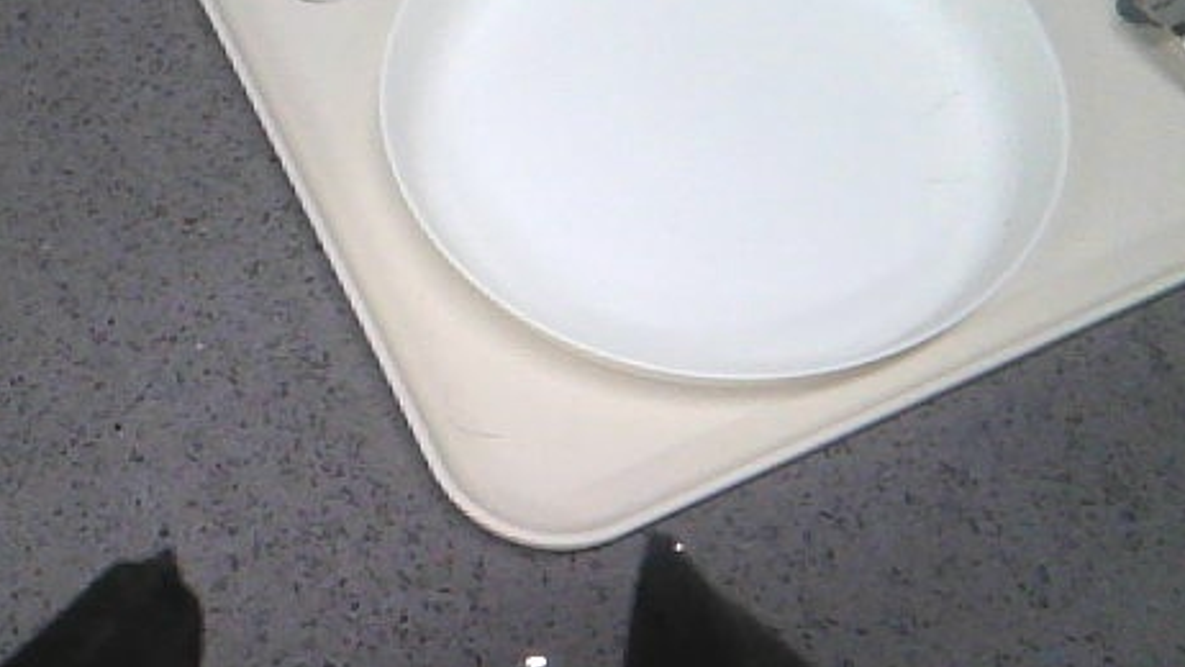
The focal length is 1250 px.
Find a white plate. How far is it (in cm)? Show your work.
Position in the image: (724, 114)
Opposite edges: (380, 114), (1065, 114)
Span in pixels = 1065 - 380 = 685 px
Actual span: about 18.4 cm
Distance from the camera = focal length * actual span / span in pixels = 1250 * 18.4 / 685 = 33.6 cm
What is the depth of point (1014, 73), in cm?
35.4
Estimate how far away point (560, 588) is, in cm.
30.0
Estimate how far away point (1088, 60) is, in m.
0.36
